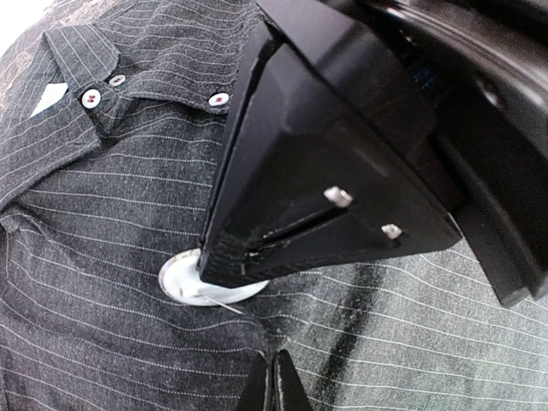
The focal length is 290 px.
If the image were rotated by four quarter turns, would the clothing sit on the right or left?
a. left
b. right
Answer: a
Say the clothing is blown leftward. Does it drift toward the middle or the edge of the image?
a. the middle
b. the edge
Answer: b
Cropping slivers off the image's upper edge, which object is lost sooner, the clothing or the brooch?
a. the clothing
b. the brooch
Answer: a
